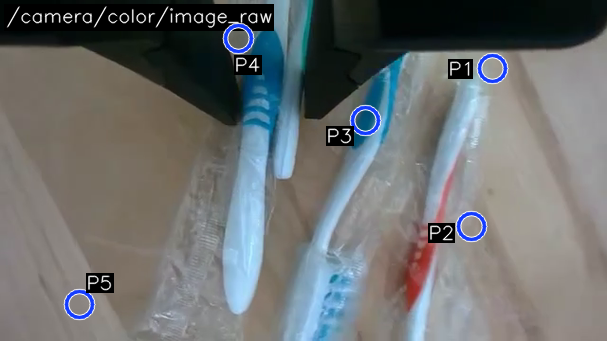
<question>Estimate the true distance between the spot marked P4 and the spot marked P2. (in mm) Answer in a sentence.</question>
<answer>The distance from the spot marked P4 to the spot marked P2 is 118 mm.</answer>
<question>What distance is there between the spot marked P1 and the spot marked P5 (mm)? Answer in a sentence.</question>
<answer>Going straight from the spot marked P1 to the spot marked P5 covers 178 mm.</answer>
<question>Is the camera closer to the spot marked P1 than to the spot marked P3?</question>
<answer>no</answer>
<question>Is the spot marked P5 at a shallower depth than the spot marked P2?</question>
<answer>yes</answer>
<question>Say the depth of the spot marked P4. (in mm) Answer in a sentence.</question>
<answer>The estimated depth of the spot marked P4 from the camera is 110 mm.</answer>
